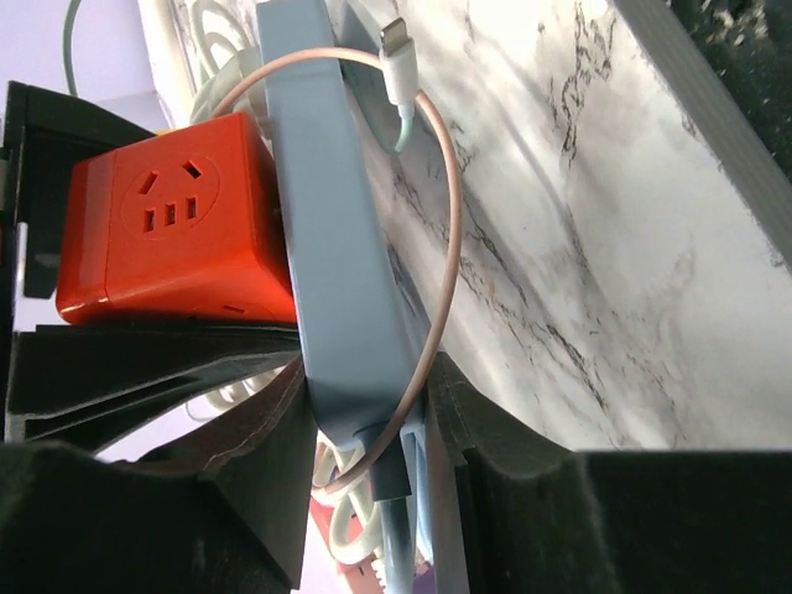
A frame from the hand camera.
Moving the red cube socket away from the photo's centre by pulling: which side is the puller on, right or left?
left
Which side of the red cube socket do I put my fingers on to slide it farther from the gripper, right or left, in the camera view?
right
